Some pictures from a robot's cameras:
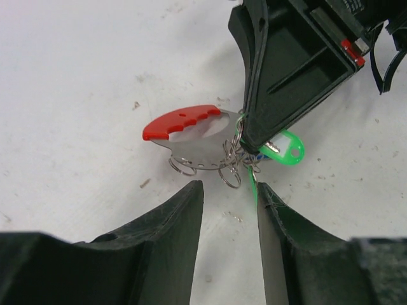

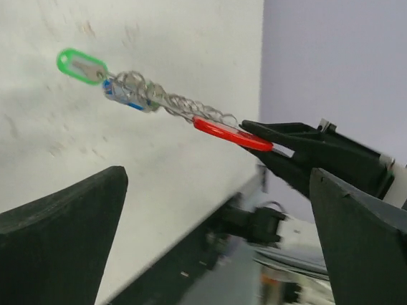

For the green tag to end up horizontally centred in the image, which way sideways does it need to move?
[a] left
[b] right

b

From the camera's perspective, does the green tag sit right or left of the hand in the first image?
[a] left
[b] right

b

